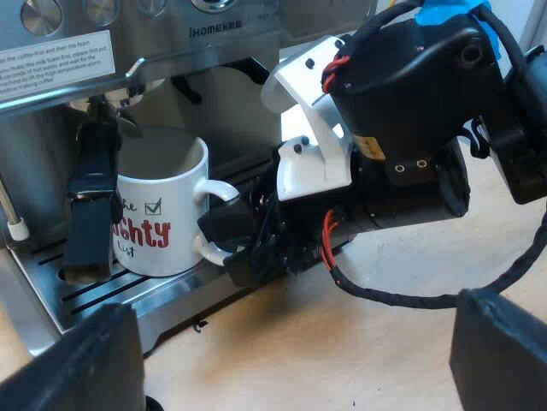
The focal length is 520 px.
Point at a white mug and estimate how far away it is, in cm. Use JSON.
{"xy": [164, 183], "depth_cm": 36.4}
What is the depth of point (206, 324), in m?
0.456
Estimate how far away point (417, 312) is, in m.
0.490
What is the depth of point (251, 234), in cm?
34.4
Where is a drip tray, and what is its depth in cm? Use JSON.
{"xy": [166, 301], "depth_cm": 40.5}
